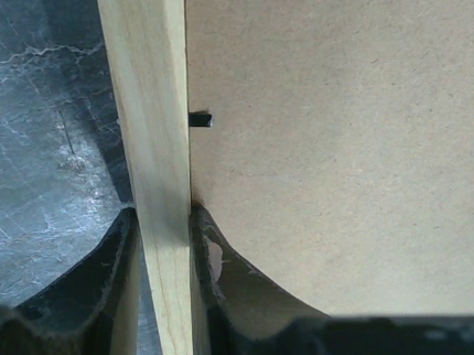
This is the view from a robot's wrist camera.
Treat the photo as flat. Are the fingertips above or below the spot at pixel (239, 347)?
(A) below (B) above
(B) above
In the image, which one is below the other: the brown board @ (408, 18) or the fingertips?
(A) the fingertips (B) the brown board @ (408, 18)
(A) the fingertips
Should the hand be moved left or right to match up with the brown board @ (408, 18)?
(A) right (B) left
(A) right
